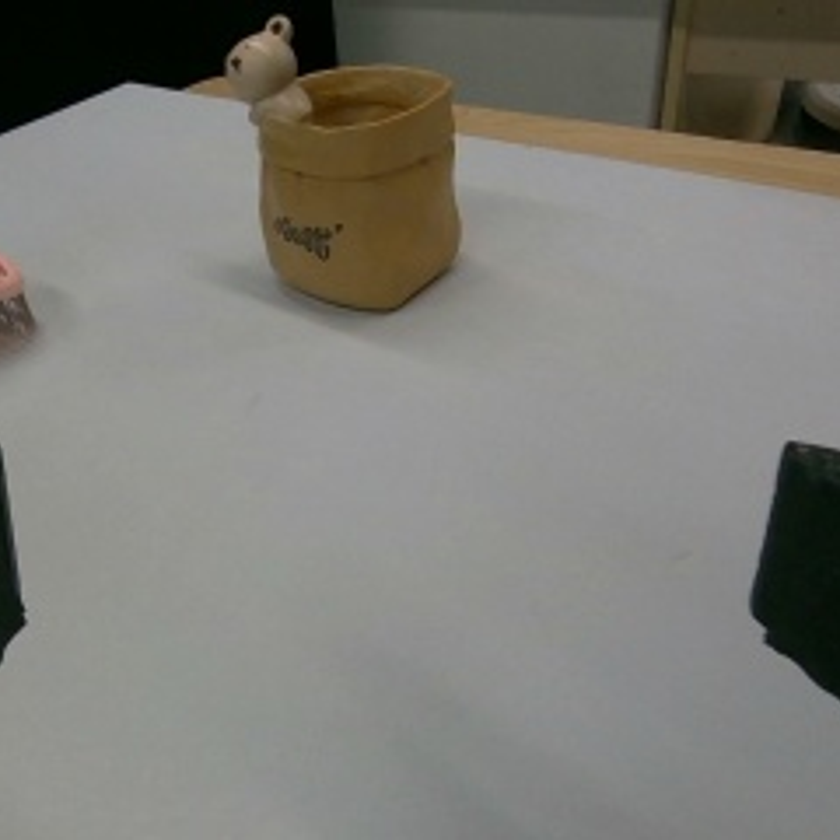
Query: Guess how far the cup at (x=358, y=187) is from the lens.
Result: 27.7 cm.
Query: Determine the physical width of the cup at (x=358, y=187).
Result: 7.7 cm.
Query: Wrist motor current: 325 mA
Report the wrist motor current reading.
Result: 325 mA
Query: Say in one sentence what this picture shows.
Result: The picture shows a tan sack-shaped pot decorated with a little bear, standing on a pale tabletop between two dark gripper fingers.
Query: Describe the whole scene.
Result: A tan pot shaped like a rolled-top sack, with a small bear figure on its rim, stands on a pale grey-white tabletop. A pink object is partly visible at the left edge, and dark gripper fingers show at both sides. Behind the table are a dark area, a pale panel and some wooden furniture.
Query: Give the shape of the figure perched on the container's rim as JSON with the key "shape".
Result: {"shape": "bear"}
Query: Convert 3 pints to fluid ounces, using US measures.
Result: Three US pints equal 48 US fluid ounces.
